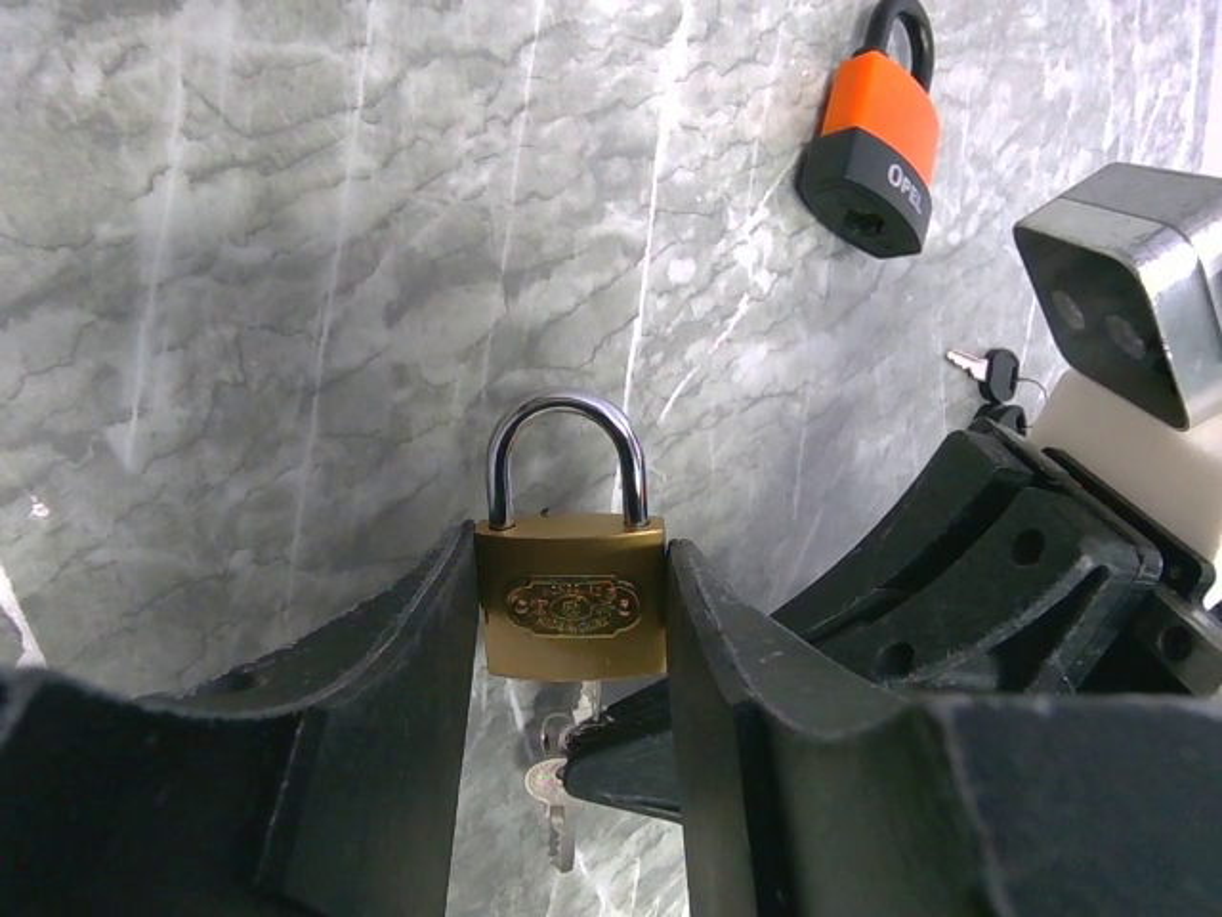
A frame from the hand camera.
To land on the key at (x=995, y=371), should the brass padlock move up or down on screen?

Up

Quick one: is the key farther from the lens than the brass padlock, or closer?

Farther

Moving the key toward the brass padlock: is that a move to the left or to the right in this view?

Left

